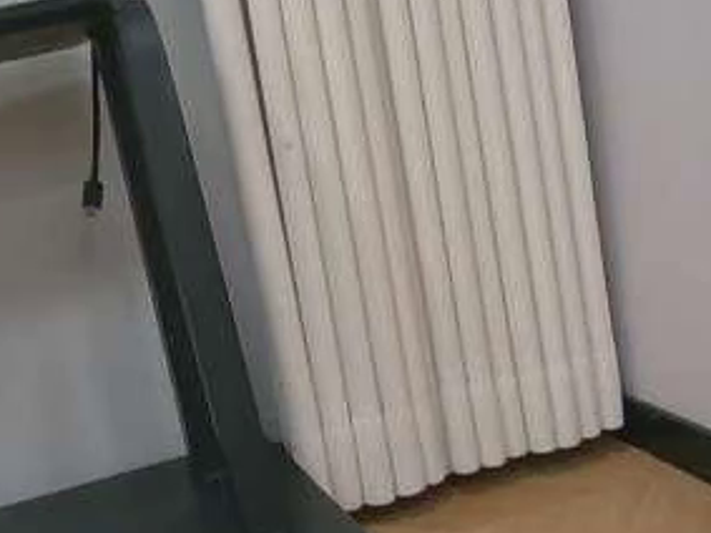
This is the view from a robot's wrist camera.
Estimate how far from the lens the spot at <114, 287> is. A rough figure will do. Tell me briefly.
1.10 m from the camera.

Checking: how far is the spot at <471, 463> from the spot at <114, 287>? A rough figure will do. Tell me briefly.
My estimate is 0.44 m.

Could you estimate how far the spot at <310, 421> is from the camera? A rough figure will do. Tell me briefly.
I'd say 1.04 m.

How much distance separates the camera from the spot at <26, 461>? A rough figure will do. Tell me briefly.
Estimated at 1.09 m.

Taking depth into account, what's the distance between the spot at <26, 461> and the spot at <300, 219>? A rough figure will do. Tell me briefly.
Roughly 0.43 m.

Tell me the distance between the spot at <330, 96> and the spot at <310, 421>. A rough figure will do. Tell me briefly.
It's about 0.33 m.

